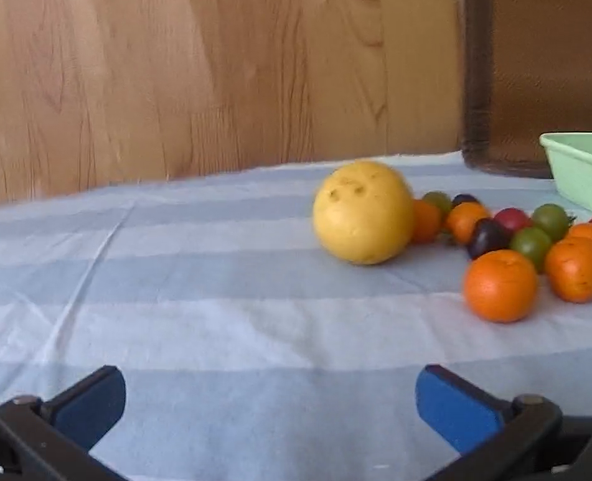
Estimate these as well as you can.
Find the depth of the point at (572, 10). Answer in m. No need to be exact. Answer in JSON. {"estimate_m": 0.45}
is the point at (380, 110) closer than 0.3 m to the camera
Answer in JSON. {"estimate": false}
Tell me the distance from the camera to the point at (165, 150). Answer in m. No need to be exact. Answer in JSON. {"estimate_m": 0.54}
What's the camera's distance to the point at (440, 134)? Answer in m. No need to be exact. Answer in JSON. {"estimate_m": 0.54}
